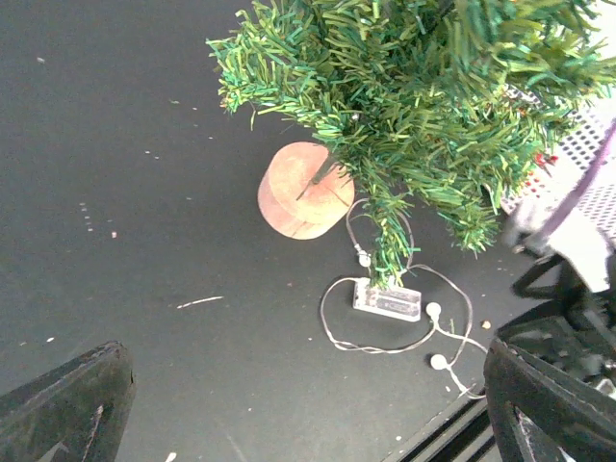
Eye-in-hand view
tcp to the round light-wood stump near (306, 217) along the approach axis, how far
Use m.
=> roughly 0.27 meters
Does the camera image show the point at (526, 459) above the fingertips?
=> no
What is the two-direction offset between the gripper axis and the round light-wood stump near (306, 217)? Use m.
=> 0.01 meters to the left, then 0.08 meters down
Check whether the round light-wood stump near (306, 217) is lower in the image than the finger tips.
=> no
